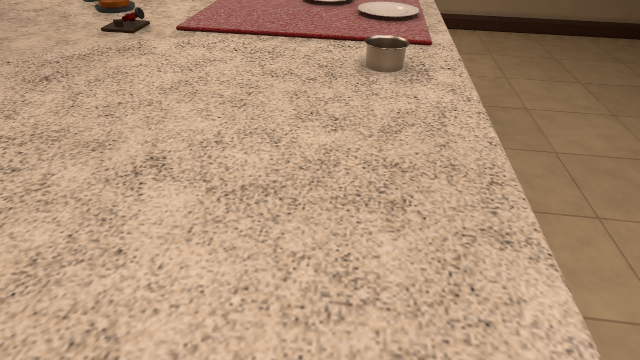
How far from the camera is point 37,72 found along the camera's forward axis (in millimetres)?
853

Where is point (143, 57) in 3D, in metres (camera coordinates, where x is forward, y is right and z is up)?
(0.941, -0.430, 0.298)

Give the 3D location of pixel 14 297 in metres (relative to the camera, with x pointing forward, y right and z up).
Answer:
(0.387, -0.306, -0.118)

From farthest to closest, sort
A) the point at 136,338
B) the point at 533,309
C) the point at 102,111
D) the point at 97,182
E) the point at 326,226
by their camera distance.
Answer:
the point at 102,111 → the point at 97,182 → the point at 326,226 → the point at 533,309 → the point at 136,338

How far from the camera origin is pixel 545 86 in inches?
125.45

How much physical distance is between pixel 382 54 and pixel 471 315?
0.641 m

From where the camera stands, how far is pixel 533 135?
2529mm

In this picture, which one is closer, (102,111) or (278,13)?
(102,111)

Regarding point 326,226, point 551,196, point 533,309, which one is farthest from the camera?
point 551,196

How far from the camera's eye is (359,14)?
1257 millimetres

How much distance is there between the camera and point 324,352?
34.7 centimetres

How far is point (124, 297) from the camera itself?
0.390 meters

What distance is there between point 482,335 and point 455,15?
187.94 inches

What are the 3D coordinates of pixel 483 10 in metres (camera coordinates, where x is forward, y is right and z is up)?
(4.476, 1.893, 1.962)

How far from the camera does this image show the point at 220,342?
0.353 metres

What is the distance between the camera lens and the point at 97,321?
1.206 feet

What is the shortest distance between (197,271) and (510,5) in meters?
5.060

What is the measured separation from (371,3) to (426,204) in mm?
1033

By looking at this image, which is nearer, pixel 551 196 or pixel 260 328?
pixel 260 328

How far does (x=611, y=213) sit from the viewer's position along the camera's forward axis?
191.7 cm

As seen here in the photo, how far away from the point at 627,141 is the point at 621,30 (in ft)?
8.578

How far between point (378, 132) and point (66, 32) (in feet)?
3.203
